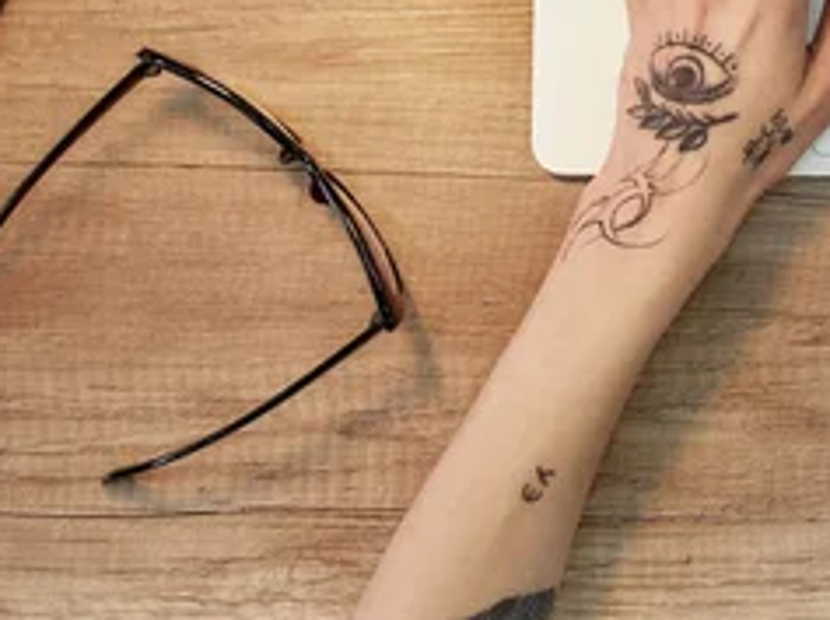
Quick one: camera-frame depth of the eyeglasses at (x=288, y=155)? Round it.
42 inches
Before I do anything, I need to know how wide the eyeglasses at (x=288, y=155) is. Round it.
6 inches
